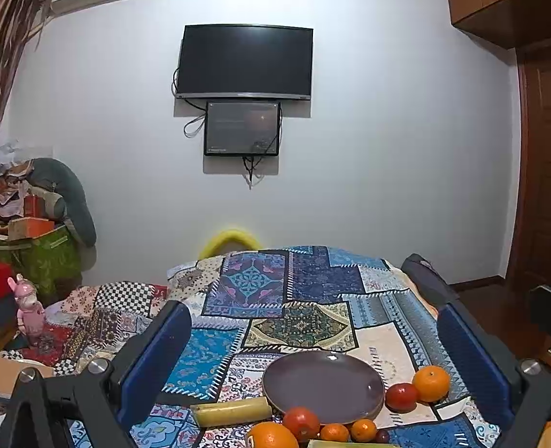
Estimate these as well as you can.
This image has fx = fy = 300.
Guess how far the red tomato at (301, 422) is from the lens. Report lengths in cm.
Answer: About 29.5 cm.
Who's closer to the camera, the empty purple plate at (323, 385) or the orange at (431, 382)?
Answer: Going with the orange.
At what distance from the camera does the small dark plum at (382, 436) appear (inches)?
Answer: Looks like 11.6 in.
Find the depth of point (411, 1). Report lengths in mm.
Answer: Its depth is about 1450 mm.
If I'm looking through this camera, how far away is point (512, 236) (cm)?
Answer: I'd estimate 181.6 cm.
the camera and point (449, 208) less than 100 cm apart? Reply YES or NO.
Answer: NO.
